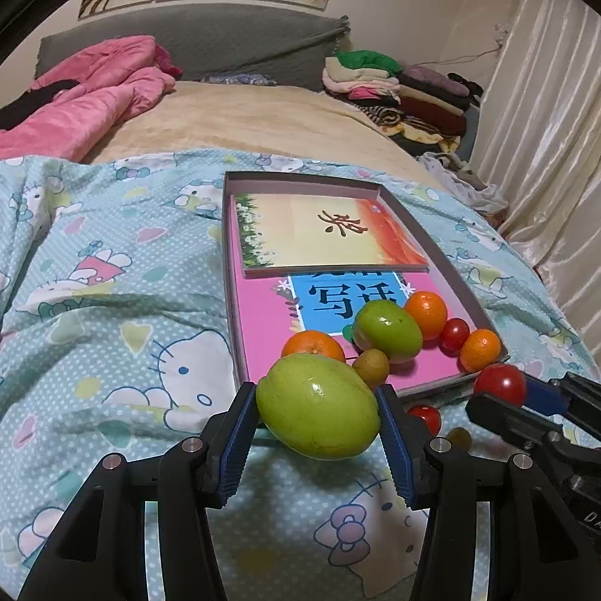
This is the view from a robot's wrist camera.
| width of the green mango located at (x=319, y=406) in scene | 4.8 cm |
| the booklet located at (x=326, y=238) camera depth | 28.8 cm |
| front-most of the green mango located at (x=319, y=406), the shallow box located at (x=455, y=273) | The green mango |
